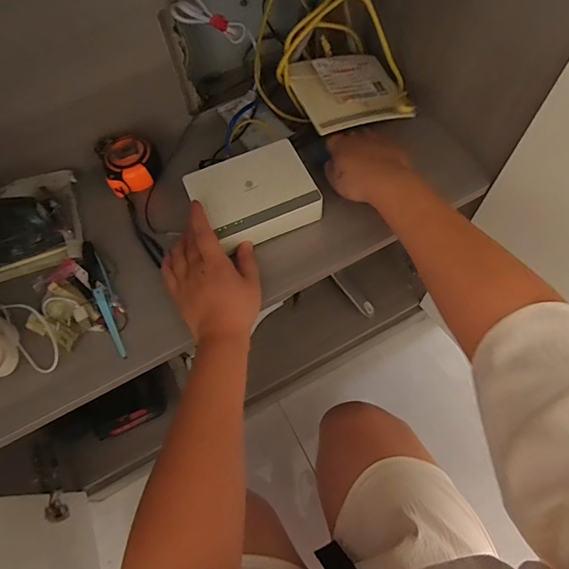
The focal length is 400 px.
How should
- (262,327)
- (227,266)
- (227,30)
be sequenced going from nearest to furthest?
1. (227,266)
2. (227,30)
3. (262,327)

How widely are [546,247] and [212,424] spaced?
434mm

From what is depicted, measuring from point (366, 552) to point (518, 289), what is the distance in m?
0.38

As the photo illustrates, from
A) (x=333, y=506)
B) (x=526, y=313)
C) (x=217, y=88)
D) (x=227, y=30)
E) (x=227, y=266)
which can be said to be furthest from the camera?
(x=217, y=88)

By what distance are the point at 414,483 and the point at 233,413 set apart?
0.29 metres

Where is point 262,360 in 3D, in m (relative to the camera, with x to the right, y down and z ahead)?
(-0.044, 0.154, 0.826)

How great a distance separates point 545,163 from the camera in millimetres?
439

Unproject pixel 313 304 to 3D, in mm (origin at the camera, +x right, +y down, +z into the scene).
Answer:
(60, 42, 839)

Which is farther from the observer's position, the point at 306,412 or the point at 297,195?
the point at 306,412

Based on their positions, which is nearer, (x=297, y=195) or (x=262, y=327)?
(x=297, y=195)

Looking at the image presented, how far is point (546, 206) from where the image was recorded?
462mm

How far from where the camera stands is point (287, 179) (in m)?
0.47

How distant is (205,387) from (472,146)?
43.3 cm

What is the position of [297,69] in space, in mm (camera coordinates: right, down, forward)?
(17, -270, 508)

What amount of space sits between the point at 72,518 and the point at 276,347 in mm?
449

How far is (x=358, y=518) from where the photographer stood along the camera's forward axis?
51.2cm

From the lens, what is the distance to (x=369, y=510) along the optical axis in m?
0.51

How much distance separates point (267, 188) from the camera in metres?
0.47

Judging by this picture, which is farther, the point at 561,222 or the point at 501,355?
the point at 561,222

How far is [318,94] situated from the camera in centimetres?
49.7

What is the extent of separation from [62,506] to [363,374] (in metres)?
0.60

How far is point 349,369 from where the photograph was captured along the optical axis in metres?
0.88

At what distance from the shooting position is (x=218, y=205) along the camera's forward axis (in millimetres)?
459
